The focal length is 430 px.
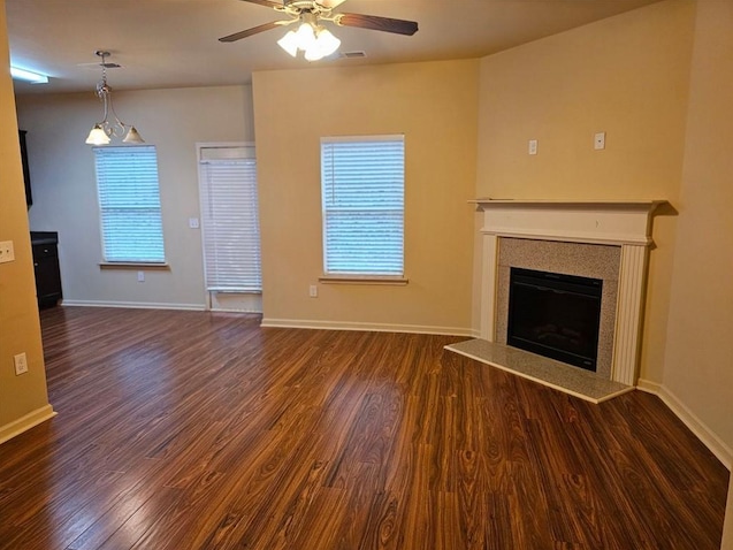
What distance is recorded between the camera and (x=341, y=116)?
440cm

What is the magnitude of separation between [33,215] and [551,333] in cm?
650

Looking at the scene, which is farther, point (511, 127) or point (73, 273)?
point (73, 273)

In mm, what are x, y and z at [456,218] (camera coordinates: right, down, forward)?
(894, -568, 4329)

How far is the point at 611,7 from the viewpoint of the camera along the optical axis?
2981 mm

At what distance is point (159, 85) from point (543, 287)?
477cm

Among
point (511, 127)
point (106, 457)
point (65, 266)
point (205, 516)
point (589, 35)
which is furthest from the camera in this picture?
point (65, 266)

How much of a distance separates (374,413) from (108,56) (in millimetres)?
3925

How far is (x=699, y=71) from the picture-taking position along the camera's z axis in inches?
105

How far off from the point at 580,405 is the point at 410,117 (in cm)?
296

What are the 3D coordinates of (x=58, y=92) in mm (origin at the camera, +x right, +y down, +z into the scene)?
(-3833, -2268, 5393)

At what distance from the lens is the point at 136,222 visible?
18.4ft

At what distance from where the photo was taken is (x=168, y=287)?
5.63 m

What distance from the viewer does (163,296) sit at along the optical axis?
5668 millimetres

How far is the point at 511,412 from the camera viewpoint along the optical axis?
2843 mm

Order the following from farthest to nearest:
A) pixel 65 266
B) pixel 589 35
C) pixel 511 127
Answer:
pixel 65 266
pixel 511 127
pixel 589 35

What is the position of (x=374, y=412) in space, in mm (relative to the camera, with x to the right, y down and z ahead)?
(53, 902, 2850)

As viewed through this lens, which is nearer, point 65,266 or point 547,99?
point 547,99

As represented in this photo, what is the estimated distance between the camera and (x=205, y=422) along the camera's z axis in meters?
2.74

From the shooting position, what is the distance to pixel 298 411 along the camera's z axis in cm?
287

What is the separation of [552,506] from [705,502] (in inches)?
27.9

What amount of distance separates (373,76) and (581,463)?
371 centimetres
